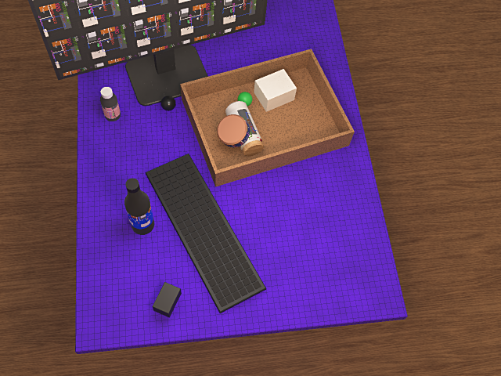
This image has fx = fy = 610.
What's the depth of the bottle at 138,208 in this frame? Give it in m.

1.44

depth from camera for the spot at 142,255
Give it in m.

1.54

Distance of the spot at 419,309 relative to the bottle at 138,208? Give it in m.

1.18

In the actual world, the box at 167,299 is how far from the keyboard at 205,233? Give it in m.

0.20

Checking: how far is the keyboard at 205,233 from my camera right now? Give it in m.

1.56

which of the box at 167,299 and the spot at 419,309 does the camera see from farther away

spot at 419,309

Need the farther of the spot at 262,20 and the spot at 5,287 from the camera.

spot at 5,287

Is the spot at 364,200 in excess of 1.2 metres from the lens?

Yes

